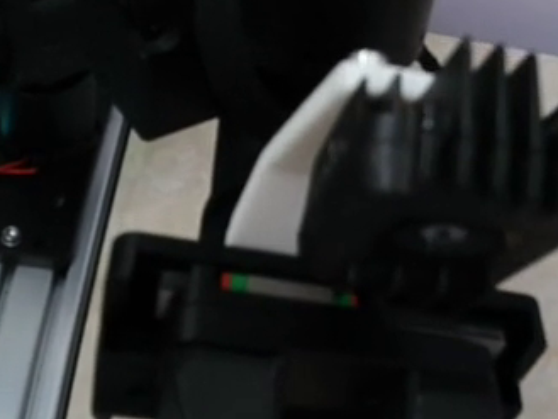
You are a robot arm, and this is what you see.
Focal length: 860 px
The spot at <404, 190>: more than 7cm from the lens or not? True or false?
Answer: true
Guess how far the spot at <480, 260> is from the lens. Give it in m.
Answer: approx. 0.13m
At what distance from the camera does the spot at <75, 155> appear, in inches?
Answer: approx. 21in
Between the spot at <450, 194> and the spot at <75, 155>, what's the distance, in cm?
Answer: approx. 45cm
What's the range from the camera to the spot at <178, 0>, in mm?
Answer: approx. 272mm
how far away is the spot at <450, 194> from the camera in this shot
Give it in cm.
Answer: approx. 11cm
